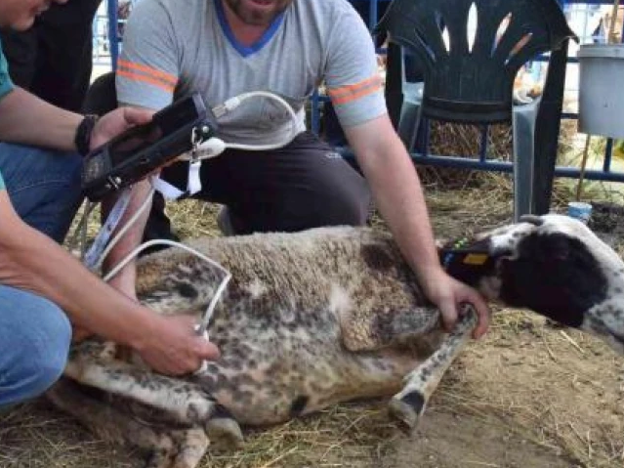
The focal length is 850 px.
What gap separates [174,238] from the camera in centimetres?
413

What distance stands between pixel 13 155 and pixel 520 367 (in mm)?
2076

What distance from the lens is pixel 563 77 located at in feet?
14.2

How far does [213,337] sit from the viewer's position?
2772 millimetres

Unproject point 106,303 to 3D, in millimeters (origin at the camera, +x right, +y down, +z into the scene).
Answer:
(-537, 182, 2205)

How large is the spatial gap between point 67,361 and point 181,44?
125 centimetres

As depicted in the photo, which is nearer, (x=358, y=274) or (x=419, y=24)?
(x=358, y=274)

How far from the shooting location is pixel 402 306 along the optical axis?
3.05 metres

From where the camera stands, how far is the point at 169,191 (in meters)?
2.63

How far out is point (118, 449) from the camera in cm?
264

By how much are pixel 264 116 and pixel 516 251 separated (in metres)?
1.15

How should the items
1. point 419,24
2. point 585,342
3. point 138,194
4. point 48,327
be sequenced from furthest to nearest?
1. point 419,24
2. point 585,342
3. point 138,194
4. point 48,327

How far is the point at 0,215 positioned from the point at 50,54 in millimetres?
2469

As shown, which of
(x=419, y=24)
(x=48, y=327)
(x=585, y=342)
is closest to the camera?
(x=48, y=327)

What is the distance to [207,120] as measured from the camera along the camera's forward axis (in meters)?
2.44

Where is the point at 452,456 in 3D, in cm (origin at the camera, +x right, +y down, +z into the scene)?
(44, 70, 275)

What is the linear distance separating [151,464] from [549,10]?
119 inches

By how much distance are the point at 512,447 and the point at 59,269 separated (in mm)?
1578

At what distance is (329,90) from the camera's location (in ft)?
10.8

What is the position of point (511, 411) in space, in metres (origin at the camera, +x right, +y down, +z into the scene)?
(0.69, 0.62, 3.04)

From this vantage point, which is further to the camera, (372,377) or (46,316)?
(372,377)

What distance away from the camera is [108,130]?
9.37 feet

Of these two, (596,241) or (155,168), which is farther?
(596,241)
